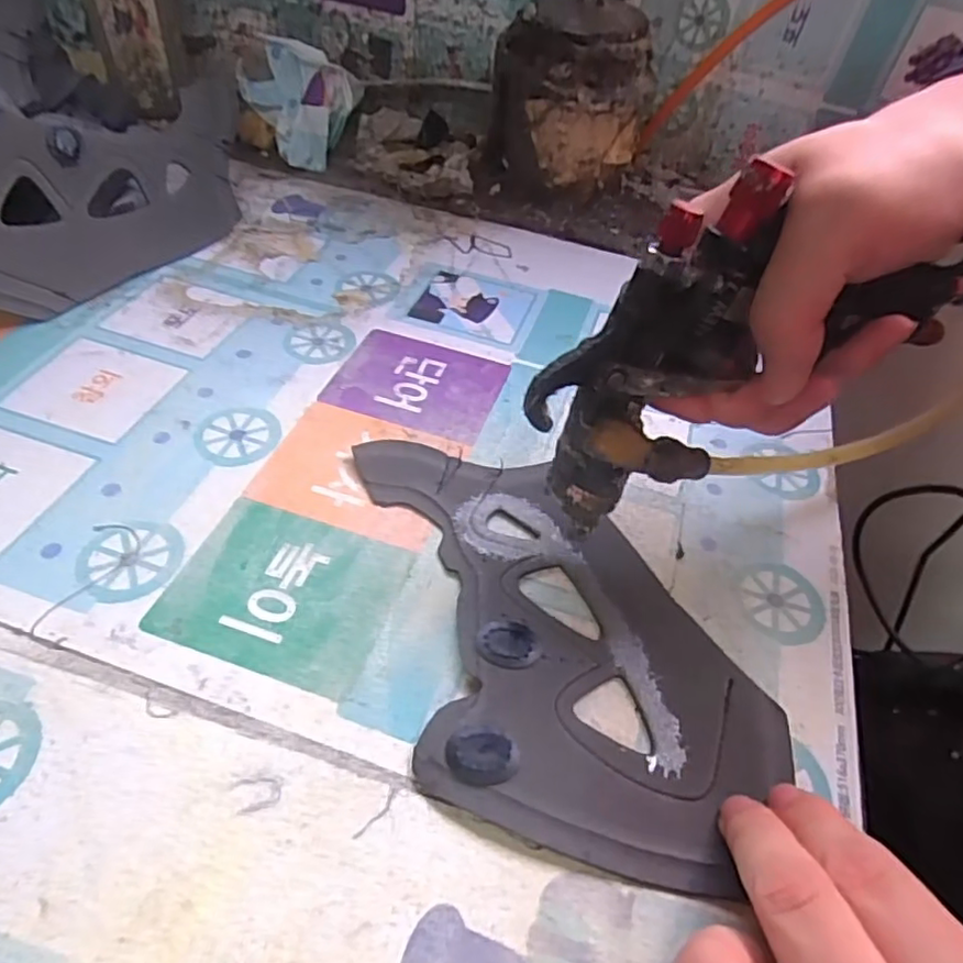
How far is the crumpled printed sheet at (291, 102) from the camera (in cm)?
51.9
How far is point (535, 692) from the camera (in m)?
0.263
